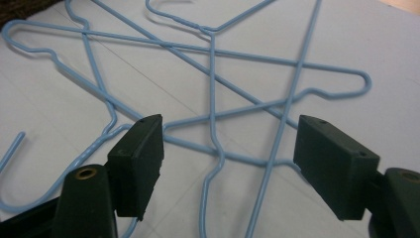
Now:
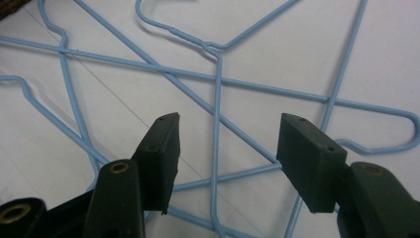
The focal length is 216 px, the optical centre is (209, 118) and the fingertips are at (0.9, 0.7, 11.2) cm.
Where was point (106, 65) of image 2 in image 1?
[121, 44]
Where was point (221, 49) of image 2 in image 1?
[213, 31]
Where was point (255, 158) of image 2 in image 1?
[243, 103]
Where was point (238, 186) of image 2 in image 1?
[231, 123]
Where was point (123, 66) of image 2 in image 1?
[134, 44]
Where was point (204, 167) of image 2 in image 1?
[202, 110]
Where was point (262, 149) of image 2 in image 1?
[249, 96]
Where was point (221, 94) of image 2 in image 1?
[215, 61]
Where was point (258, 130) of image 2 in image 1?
[245, 83]
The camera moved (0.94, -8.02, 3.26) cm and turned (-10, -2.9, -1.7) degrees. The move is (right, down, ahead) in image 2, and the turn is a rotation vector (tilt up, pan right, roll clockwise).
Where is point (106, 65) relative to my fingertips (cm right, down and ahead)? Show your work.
Same point in image 1: (121, 44)
Lens distortion: small
With the camera's turn undone = (121, 44) rotated by (10, 2.9, 1.7) degrees = (130, -2)
Disparity in y = -2 - 65 = -67 px
Pixels from centre = -2 - 118 = -120 px
Depth = (focal length * move down - pixels from centre * move ahead) / disparity = (216 * (-8.02) - (-120) * 3.26) / (-67) = (-1732.32 - (-391.2)) / (-67) = -1341.12 / (-67) = 20.0 cm
Right of the camera = (x - centre x) * depth / focal length = (106 - 209) * 20.0 / 216 = -9.5 cm
Down from the camera = (y - centre y) * depth / focal length = (65 - 118) * 20.0 / 216 = -4.9 cm
Offset = (right, down, depth) - fingertips = (-9.5, -4.9, 20.0) - (0.9, 0.7, 11.2) = (-10.4, -5.6, 8.8) cm
Is that point where the fingertips would close? no
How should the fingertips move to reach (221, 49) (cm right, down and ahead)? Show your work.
Same point in image 1: (213, 31)
Lens distortion: small
With the camera's turn undone = (213, 31) rotated by (10, 2.9, 1.7) degrees = (228, -17)
Disparity in y = -17 - 49 = -66 px
Pixels from centre = -17 - 118 = -135 px
Depth = (focal length * move down - pixels from centre * move ahead) / disparity = (216 * (-8.02) - (-135) * 3.26) / (-66) = (-1732.32 - (-440.1)) / (-66) = -1292.22 / (-66) = 19.6 cm
Right of the camera = (x - centre x) * depth / focal length = (221 - 209) * 19.6 / 216 = 1.1 cm
Down from the camera = (y - centre y) * depth / focal length = (49 - 118) * 19.6 / 216 = -6.3 cm
Offset = (right, down, depth) - fingertips = (1.1, -6.3, 19.6) - (0.9, 0.7, 11.2) = (0.2, -7.0, 8.4) cm
Is that point where the fingertips would close? no
